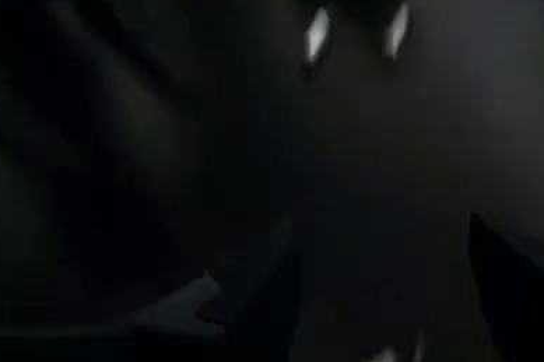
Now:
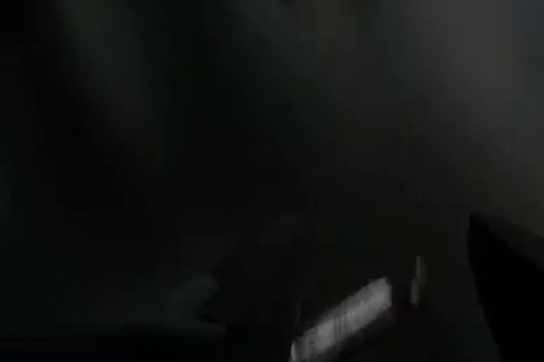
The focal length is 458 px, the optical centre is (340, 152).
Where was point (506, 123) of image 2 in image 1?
[503, 203]
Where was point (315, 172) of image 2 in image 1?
[330, 251]
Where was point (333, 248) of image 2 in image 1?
[345, 323]
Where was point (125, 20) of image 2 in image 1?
[169, 106]
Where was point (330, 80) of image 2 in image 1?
[346, 162]
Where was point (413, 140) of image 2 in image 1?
[417, 220]
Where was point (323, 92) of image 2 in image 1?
[339, 175]
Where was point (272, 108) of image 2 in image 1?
[294, 190]
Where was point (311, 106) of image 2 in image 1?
[328, 188]
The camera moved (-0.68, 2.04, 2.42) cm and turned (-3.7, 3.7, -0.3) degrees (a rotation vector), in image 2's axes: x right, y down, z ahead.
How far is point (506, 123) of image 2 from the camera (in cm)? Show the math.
In image 1: (503, 203)
Lens distortion: small
Without the rotation = (503, 203) rotated by (3.7, -3.7, 0.3) degrees = (469, 173)
Parallax in y = 173 − 123 = 50 px
Pixels from centre = 173 − 152 = 21 px
Depth = (focal length × move down − pixels from centre × move ahead) / parallax = (458 × 2.04 − 21 × 2.42) / 50 = (934.32 − 50.82) / 50 = 883.5 / 50 = 17.7 cm
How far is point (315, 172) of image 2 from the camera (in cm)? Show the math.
In image 1: (330, 251)
Lens distortion: small
Without the rotation = (330, 251) rotated by (3.7, -3.7, 0.3) degrees = (300, 221)
Parallax in y = 221 − 172 = 49 px
Pixels from centre = 221 − 152 = 69 px
Depth = (focal length × move down − pixels from centre × move ahead) / parallax = (458 × 2.04 − 69 × 2.42) / 49 = (934.32 − 166.98) / 49 = 767.34 / 49 = 15.7 cm
